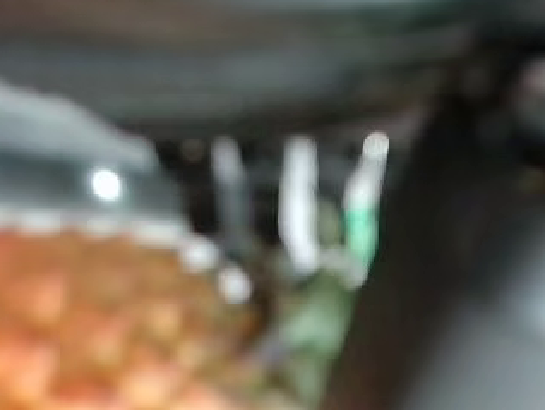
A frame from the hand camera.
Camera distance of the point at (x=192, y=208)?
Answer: 16.1 cm
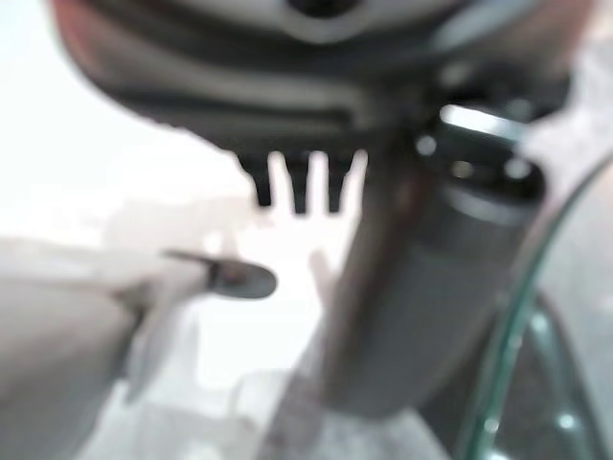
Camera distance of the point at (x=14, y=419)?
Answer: 7.3 cm
